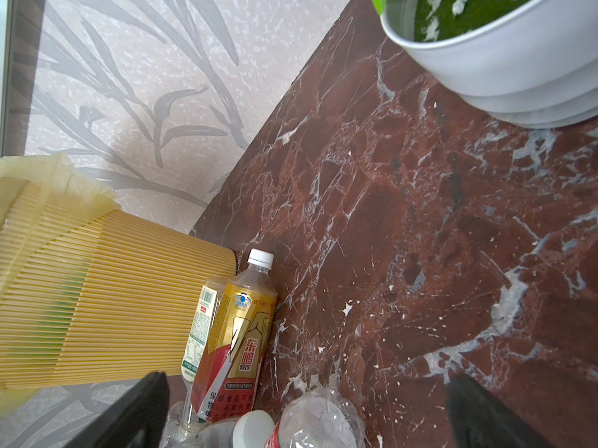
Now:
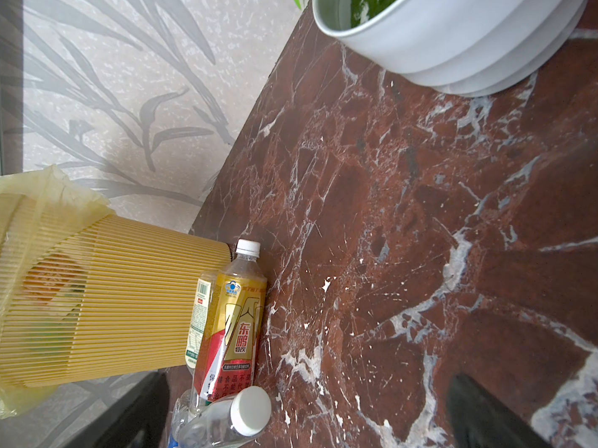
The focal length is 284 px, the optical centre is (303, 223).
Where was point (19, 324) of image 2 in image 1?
[8, 319]
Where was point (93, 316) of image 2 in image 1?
[89, 317]
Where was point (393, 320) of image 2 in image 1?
[428, 357]
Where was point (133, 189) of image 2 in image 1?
[137, 183]
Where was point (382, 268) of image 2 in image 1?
[415, 298]
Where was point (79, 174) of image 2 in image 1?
[83, 162]
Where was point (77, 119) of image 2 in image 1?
[88, 106]
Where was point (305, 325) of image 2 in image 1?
[320, 349]
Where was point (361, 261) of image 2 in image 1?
[390, 287]
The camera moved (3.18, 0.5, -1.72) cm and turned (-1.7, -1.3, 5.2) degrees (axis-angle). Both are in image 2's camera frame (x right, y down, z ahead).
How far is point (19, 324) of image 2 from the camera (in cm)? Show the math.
Same point in image 1: (8, 319)
Lens distortion: small, but non-square pixels can throw off triangulation
Depth ≈ 32.0 cm
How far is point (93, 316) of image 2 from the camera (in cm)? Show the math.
Same point in image 1: (89, 317)
Lens distortion: small, but non-square pixels can throw off triangulation
Depth ≈ 36.4 cm
